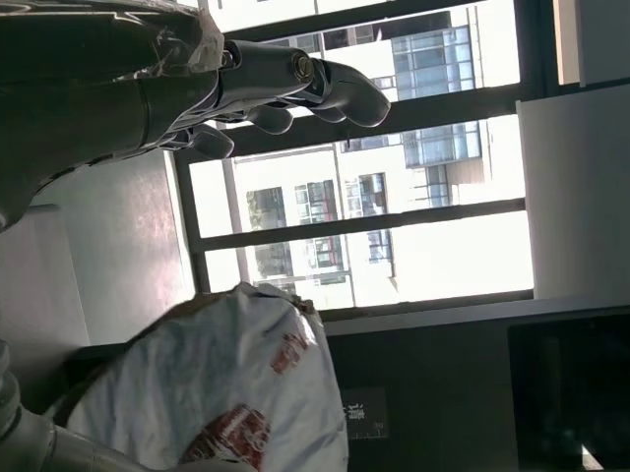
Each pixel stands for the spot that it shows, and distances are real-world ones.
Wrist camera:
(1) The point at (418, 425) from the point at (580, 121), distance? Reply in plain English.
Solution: The point at (418, 425) and the point at (580, 121) are 216 cm apart.
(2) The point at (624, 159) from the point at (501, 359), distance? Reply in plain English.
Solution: The point at (624, 159) and the point at (501, 359) are 216 cm apart.
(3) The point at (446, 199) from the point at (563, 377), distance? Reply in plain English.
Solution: The point at (446, 199) and the point at (563, 377) are 216 cm apart.
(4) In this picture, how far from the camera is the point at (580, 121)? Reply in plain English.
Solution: In this image, the depth of the point at (580, 121) is roughly 203 cm.
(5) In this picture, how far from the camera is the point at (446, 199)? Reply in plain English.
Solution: Looking through the camera, the point at (446, 199) is about 238 cm away.
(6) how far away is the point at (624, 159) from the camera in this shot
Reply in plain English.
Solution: In camera coordinates, the point at (624, 159) has a depth of 201 cm.
